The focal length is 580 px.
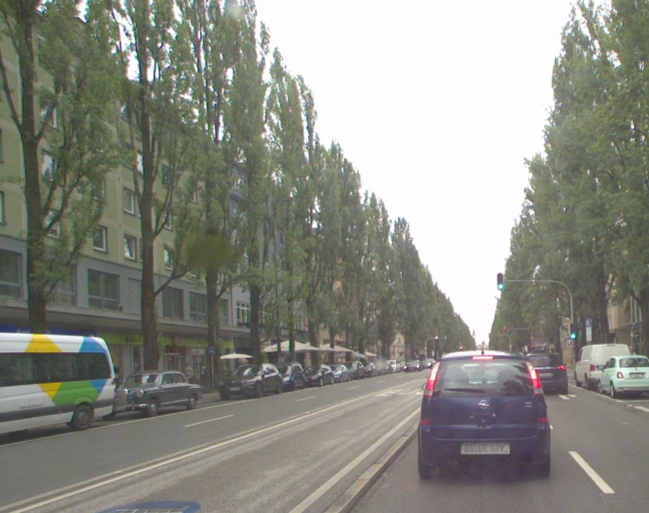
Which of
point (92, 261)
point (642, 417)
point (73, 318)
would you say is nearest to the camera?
point (642, 417)

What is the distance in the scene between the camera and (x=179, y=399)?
72.9 ft

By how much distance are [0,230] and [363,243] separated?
44528 mm

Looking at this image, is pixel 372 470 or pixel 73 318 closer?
pixel 372 470

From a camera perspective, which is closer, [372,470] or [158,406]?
[372,470]

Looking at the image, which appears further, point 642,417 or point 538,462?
point 642,417

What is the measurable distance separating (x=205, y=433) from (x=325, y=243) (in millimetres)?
45745

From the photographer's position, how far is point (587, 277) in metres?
48.2

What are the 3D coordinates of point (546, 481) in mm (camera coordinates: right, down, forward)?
(2597, 2579, 6129)

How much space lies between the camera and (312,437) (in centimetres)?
1070

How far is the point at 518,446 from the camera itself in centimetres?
622

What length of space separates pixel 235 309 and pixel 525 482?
163ft

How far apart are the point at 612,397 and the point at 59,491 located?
16.5 meters

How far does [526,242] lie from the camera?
58935mm

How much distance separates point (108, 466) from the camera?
991cm

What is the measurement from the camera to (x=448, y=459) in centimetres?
666

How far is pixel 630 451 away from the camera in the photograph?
7656 mm

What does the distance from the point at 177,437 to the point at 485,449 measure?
899 cm

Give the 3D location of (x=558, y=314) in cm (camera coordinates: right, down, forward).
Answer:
(2580, 577, 5947)

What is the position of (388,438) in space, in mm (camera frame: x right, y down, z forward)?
(1168, 3148, 9960)

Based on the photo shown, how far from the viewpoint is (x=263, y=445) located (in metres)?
9.95

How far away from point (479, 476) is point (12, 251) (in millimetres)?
30424

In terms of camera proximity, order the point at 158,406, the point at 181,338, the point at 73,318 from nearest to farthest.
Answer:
1. the point at 158,406
2. the point at 73,318
3. the point at 181,338
